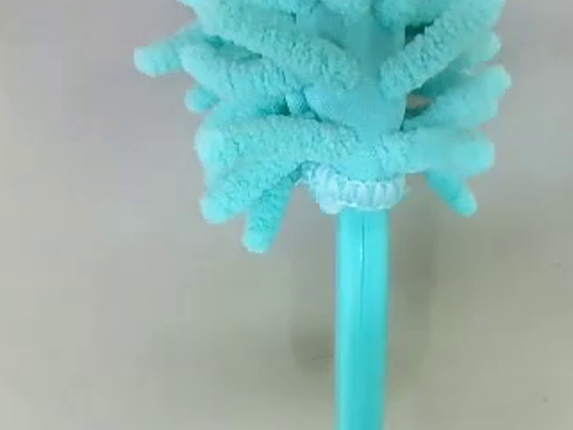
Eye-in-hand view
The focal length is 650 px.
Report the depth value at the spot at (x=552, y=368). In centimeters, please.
20.2 cm

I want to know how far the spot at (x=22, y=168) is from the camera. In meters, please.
0.230 m

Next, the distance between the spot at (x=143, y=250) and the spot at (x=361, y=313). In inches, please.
4.7 in

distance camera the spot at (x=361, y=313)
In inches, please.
4.9 in

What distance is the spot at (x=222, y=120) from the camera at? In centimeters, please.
13.2 cm

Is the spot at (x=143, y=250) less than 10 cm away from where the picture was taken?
no

